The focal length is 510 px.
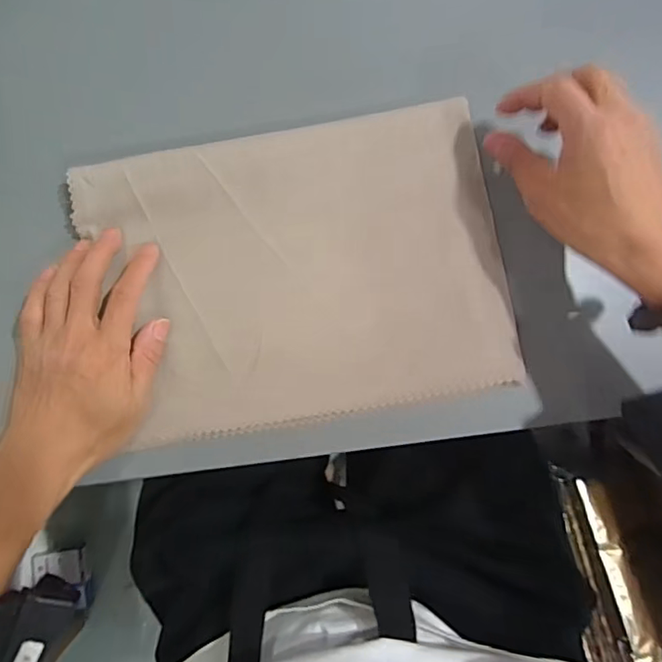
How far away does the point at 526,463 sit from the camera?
49.4 cm

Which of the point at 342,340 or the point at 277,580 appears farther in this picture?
the point at 277,580

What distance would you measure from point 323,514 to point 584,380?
0.264 metres

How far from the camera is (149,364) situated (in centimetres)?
35.5

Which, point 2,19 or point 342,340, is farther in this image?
point 2,19

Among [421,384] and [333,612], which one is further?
[333,612]

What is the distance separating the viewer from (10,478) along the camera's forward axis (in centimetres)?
31.4

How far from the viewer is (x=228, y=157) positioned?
0.371 metres

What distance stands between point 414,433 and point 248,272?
16.5 cm

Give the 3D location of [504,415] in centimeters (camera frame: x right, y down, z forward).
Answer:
(12.0, 5.6, 38.2)

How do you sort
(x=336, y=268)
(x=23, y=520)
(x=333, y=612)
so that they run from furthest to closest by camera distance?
(x=333, y=612), (x=336, y=268), (x=23, y=520)

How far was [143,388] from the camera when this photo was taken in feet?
1.158

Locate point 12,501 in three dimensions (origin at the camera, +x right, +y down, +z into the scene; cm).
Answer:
(-20.0, 10.6, 31.1)

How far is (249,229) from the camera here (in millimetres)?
374

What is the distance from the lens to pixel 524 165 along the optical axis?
1.137 feet

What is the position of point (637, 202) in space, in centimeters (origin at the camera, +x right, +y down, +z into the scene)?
(17.8, -7.7, 31.2)

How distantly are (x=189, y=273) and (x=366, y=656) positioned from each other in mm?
301

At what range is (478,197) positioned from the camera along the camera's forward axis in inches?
15.41

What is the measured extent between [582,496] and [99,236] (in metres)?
0.866

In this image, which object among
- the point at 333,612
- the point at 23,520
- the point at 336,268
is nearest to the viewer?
the point at 23,520

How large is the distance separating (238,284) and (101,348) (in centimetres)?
10.7

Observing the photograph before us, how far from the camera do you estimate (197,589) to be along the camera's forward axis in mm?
473

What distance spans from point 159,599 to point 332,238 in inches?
15.20
